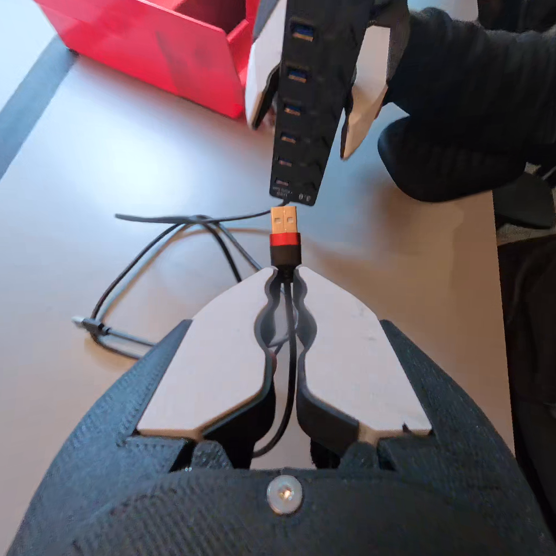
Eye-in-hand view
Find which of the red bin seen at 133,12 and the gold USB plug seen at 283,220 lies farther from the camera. the red bin
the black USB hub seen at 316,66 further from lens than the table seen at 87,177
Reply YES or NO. NO
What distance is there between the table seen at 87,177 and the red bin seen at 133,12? 17.3 cm
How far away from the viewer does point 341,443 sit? 6.6 cm
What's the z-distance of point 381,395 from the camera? 6.9 cm
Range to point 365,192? 35.9 cm
